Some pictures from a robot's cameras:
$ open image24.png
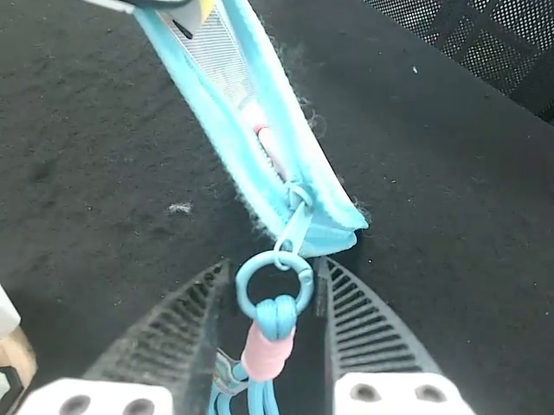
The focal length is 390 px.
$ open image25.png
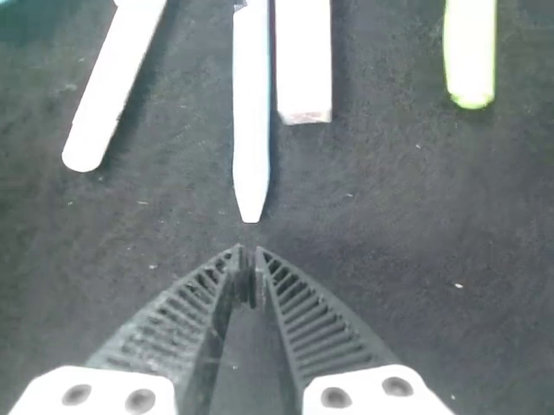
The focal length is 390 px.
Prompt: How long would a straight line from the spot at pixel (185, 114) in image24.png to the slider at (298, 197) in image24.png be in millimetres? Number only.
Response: 232

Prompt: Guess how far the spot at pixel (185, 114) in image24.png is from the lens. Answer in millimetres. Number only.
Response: 353

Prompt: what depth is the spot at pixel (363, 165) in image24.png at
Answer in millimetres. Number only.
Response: 347

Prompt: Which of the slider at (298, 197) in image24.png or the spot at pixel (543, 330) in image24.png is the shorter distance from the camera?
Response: slider at (298, 197) in image24.png

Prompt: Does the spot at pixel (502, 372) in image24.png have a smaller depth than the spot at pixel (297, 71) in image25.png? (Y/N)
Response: N

